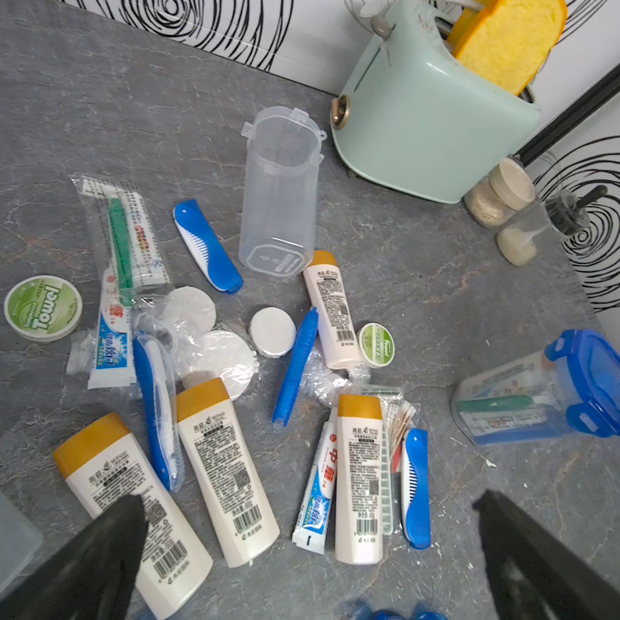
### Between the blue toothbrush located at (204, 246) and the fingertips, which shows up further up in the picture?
The blue toothbrush located at (204, 246) is further up in the picture.

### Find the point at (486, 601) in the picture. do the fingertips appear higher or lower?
The fingertips are higher in the picture.

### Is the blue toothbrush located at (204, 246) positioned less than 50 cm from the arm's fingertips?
yes

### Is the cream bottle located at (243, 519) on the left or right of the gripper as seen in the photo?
Left, judging by the image.

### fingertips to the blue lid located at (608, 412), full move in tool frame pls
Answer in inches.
The fingertips will meet the blue lid located at (608, 412) after a gripper-frame move of 9.2 in to the right, 4.3 in down and 5.9 in forward.

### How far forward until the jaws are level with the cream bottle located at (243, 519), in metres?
About 0.096 m.

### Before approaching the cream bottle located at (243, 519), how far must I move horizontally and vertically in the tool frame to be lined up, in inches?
You'd move 1.8 in to the left and 5.8 in down.

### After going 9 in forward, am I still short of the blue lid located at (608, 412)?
no

